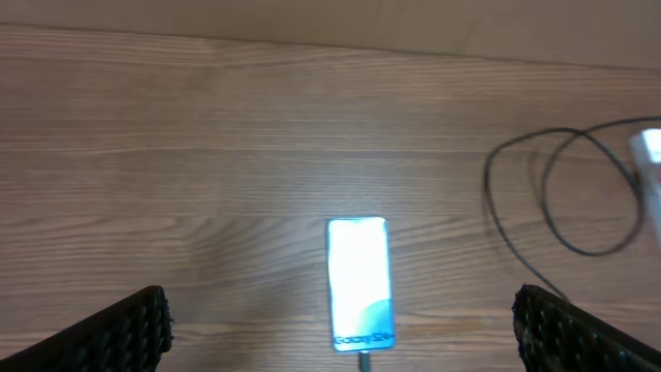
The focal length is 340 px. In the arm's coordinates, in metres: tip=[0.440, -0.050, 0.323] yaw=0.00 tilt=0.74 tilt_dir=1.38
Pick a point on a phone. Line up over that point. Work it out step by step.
Phone: at (358, 259)
Spot straight below the gripper: (283, 283)
Gap right in the picture ≈ 0.091 m
Gap up in the picture ≈ 0.029 m
Picture right, in the arm's axes = (cos(yaw), sin(yaw)) = (cos(0.00), sin(0.00)) = (1.000, 0.000)
Picture up, in the arm's axes = (-sin(yaw), cos(yaw)) = (0.000, 1.000)
Move = gap right × picture right + gap up × picture up = 0.091 × (1.000, 0.000) + 0.029 × (0.000, 1.000) = (0.091, 0.029) m
New position = tip + move = (0.440, -0.050) + (0.091, 0.029) = (0.531, -0.021) m
Length of the move = √(0.091² + 0.029²) = 0.096 m
Lined up already (within 0.02 m)? 0.096 ≥ 0.02, so no
